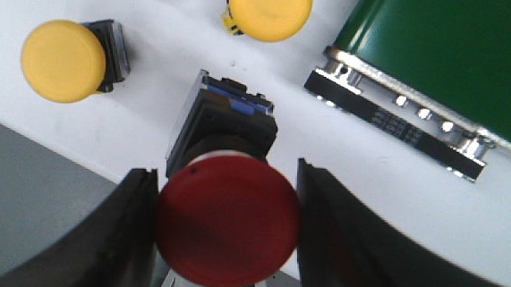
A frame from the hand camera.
Which way would a fan aimed from the red button at <227, 226> at the yellow button at <62, 52> push the air, right or left as seen by the camera?
=> Left.
If two balls were rolled at equal speed straight from the camera, one to the red button at <227, 226> and one to the yellow button at <62, 52>, which object would be hit later, the red button at <227, 226> or the yellow button at <62, 52>?
=> The yellow button.
If a grayscale depth render shows close things white and distant things black, which would be whiter, the yellow button at <62, 52> or the red button at <227, 226>?
=> The red button.
Rotating the picture 90 degrees counterclockwise, which would sit farther left, the yellow button at <62, 52> or the red button at <227, 226>?
=> The yellow button.
If you subtract the horizontal image position of the yellow button at <62, 52> from that of the red button at <227, 226>, measured from the left edge, is the result positive?
=> Yes.
